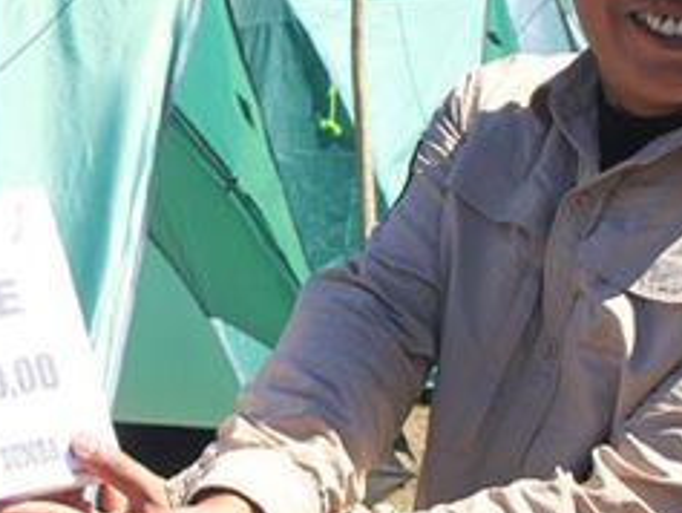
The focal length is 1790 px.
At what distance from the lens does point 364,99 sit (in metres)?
6.07

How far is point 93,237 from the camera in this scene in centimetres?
486

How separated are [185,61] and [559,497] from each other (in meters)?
4.10

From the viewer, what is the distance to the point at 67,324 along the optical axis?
1655mm

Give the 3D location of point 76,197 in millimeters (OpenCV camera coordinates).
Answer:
(-728, -163, 4913)

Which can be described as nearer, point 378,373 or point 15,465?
point 15,465

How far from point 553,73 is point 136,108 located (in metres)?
3.09

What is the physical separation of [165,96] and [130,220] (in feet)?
1.44

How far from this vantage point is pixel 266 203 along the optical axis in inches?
243

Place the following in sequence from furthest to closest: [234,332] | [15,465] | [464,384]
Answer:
[234,332], [464,384], [15,465]

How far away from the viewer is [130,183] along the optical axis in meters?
4.93

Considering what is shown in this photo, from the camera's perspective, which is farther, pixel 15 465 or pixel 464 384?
pixel 464 384

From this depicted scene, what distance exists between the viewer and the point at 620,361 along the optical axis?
179 cm

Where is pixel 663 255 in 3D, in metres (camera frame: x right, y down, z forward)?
(0.30, 0.00, 1.79)

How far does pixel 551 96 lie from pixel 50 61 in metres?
3.23

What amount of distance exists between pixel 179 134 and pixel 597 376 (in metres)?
4.36

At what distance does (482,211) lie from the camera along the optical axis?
76.4 inches

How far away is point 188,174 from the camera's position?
20.3 feet

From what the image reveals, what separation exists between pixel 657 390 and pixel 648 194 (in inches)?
7.6

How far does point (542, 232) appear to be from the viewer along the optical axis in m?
1.89

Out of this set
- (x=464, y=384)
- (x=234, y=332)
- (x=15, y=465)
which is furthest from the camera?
(x=234, y=332)

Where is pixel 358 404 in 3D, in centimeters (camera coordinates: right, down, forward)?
(2, 16, 195)

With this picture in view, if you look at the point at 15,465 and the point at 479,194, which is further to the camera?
the point at 479,194
